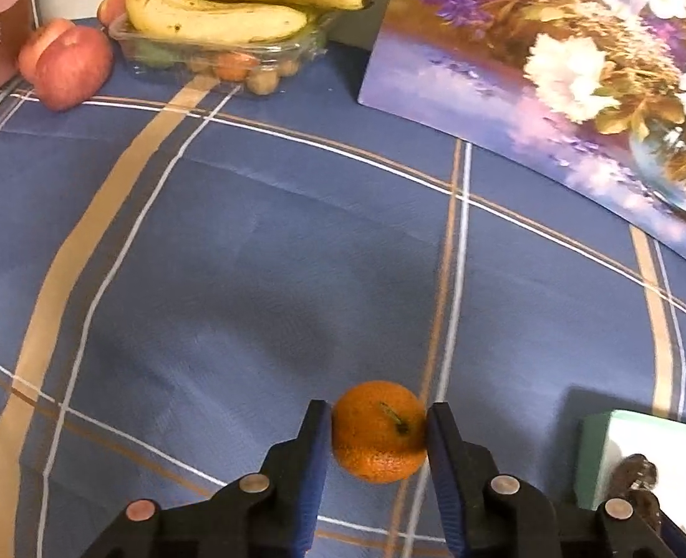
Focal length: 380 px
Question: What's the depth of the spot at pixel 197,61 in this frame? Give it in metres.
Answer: 0.272 m

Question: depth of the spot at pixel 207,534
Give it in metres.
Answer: 0.057 m

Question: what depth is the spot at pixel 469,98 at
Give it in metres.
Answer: 0.271 m

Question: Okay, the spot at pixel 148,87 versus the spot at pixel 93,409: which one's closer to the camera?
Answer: The spot at pixel 93,409

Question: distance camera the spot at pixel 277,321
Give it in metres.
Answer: 0.204 m

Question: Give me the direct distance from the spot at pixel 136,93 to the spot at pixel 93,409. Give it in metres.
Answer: 0.254 m

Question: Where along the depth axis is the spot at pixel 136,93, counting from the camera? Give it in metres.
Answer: 0.269 m

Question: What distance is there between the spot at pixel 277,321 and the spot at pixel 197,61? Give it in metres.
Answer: 0.237 m

